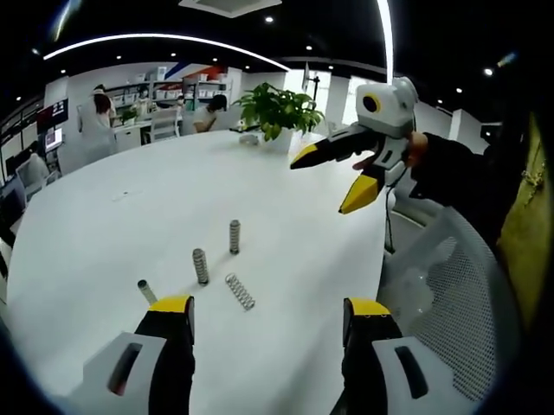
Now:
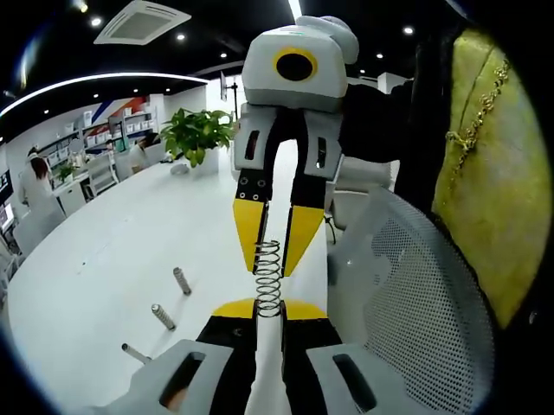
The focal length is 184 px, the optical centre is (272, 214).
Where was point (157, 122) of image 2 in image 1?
[231, 94]
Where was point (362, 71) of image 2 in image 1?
[439, 101]
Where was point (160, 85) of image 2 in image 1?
[241, 60]
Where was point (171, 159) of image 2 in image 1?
[242, 129]
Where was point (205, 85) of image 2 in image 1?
[286, 72]
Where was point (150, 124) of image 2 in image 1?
[223, 94]
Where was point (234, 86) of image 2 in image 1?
[316, 80]
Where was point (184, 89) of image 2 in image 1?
[264, 71]
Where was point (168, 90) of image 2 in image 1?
[247, 67]
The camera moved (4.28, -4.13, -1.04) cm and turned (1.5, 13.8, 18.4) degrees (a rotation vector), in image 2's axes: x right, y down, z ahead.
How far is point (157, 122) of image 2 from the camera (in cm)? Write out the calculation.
In image 1: (231, 94)
Lens distortion: too large to triangulate
Estimated depth ≈ 498.4 cm
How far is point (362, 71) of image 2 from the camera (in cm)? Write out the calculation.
In image 1: (439, 101)
Lens distortion: too large to triangulate
Estimated depth ≈ 315.4 cm
